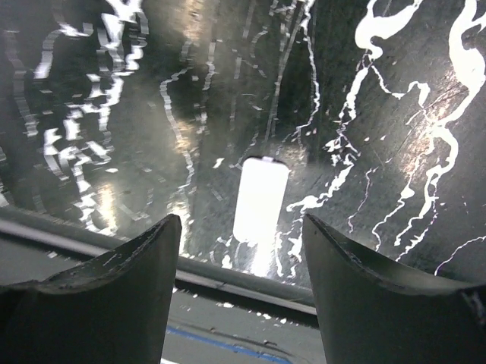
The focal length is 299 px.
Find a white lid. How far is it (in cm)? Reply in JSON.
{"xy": [260, 200], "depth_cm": 19.6}
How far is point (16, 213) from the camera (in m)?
0.249
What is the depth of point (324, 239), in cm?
11.2
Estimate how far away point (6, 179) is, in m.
0.229
